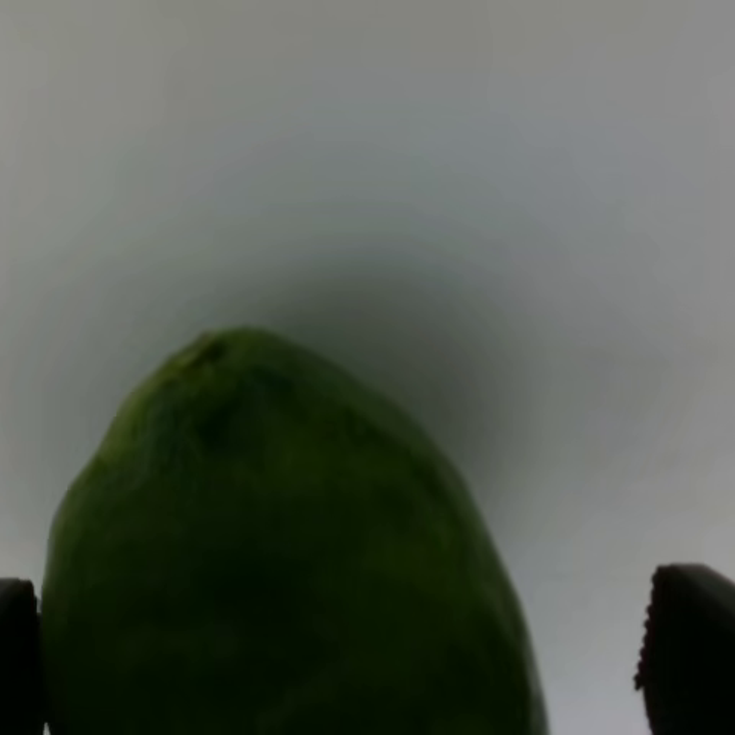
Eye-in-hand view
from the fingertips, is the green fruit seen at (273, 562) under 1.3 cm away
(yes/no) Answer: no
